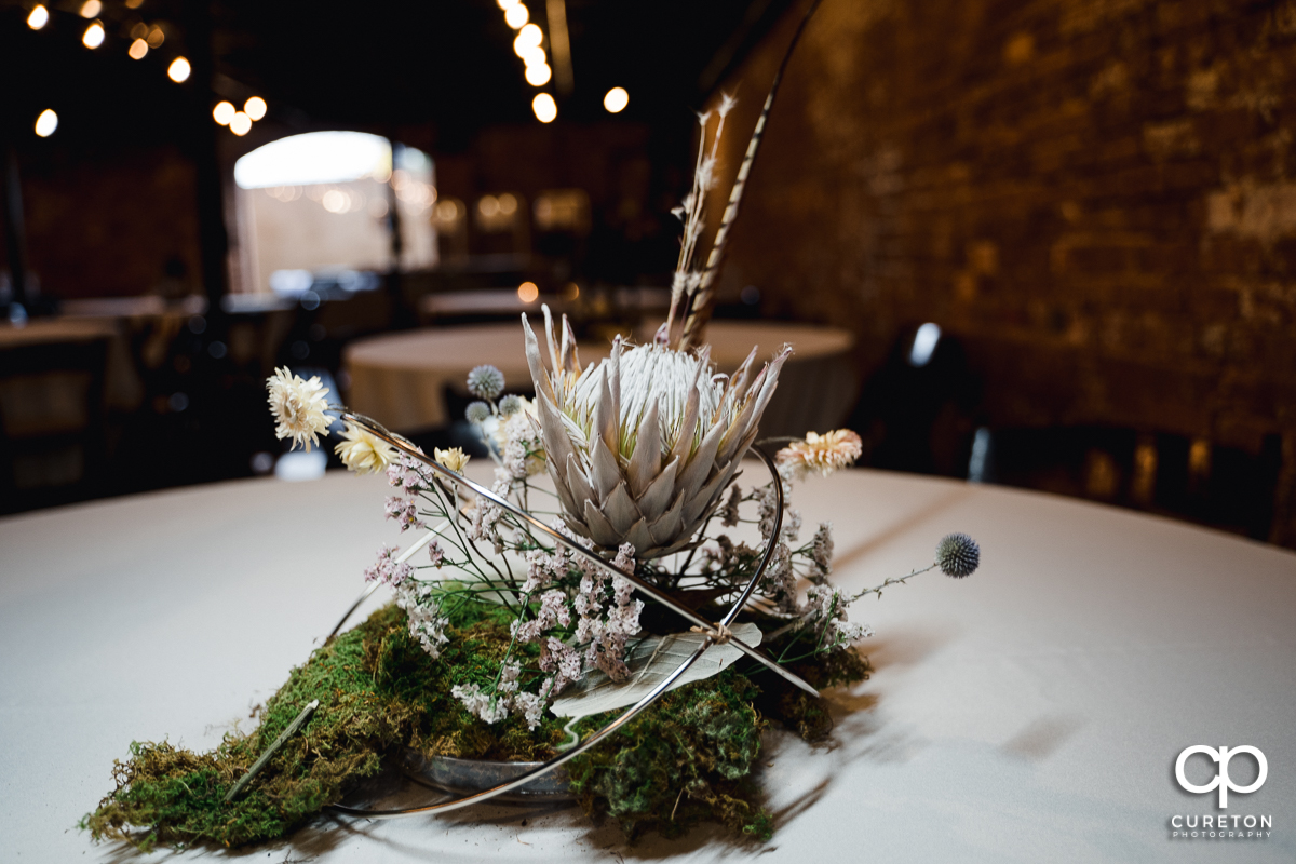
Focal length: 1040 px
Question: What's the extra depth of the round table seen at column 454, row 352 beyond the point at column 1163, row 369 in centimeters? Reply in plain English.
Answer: I'd say 48.0cm.

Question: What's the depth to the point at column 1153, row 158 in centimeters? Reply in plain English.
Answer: 224.0cm from the camera.

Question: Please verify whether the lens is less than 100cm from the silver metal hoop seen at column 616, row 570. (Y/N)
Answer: Y

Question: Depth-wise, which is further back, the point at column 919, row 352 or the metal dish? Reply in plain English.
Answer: the point at column 919, row 352

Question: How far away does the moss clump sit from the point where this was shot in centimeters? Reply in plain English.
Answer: The camera is 62.8cm from the moss clump.

